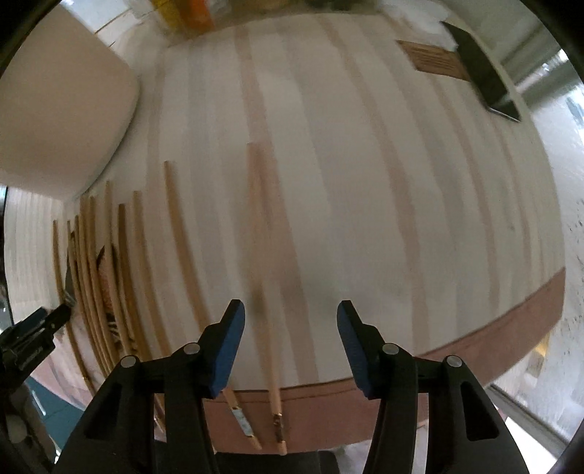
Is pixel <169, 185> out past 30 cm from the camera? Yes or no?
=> no
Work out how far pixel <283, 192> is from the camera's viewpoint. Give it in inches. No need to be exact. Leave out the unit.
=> 5
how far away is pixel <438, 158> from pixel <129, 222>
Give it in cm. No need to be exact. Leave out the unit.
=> 24
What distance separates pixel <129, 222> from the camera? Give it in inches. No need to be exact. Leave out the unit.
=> 6
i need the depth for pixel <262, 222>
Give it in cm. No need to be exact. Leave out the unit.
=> 14
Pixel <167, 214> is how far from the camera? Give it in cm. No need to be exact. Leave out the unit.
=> 14
